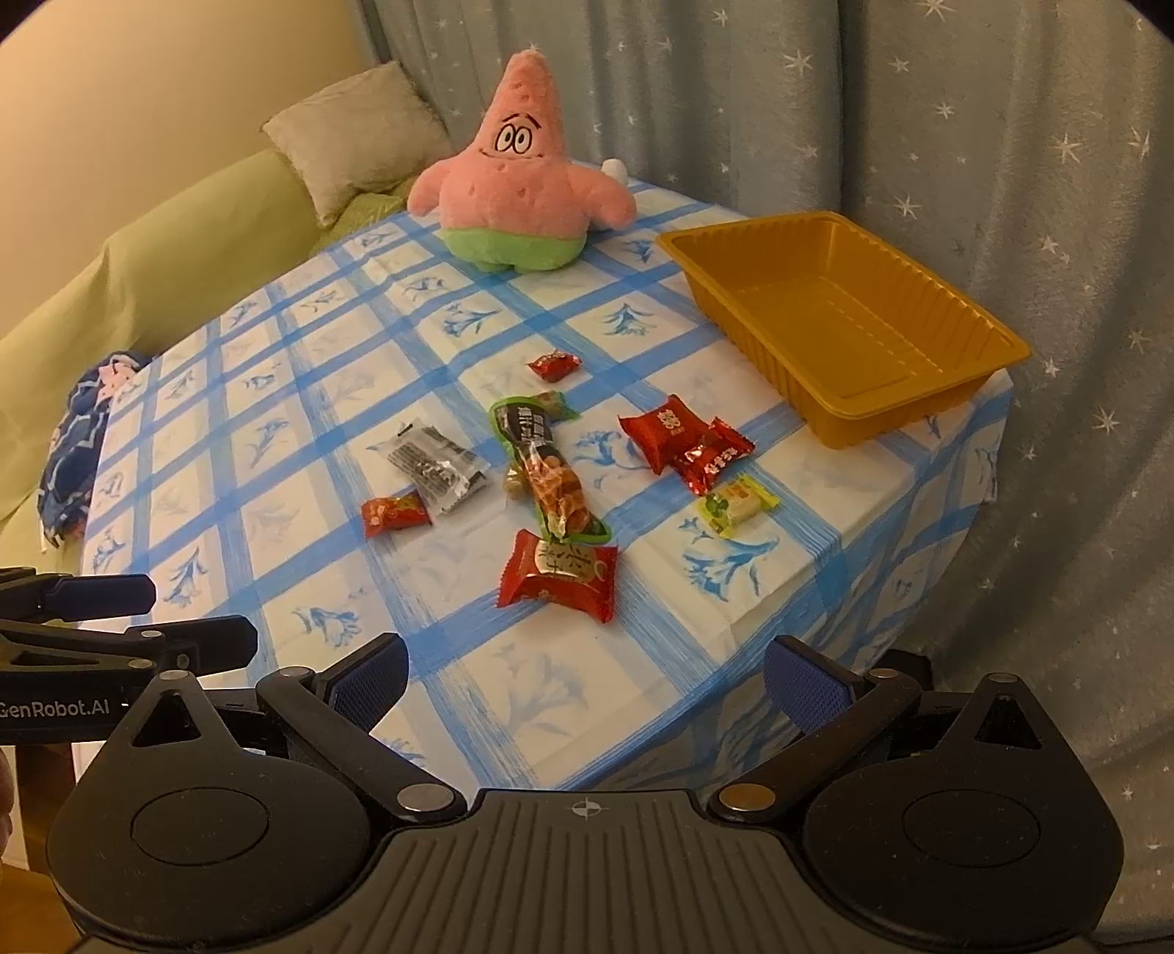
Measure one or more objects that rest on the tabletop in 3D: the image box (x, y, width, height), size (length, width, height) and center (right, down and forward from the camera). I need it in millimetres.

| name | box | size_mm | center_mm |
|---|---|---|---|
| red snack packet | [497, 530, 121, 94] | [58, 40, 32] | [-14, 56, 300] |
| red snack packet | [672, 418, 83, 78] | [53, 31, 18] | [81, -13, 352] |
| red snack packet | [619, 395, 88, 81] | [52, 37, 31] | [53, -26, 360] |
| red snack packet | [361, 490, 70, 49] | [47, 23, 18] | [-130, 25, 356] |

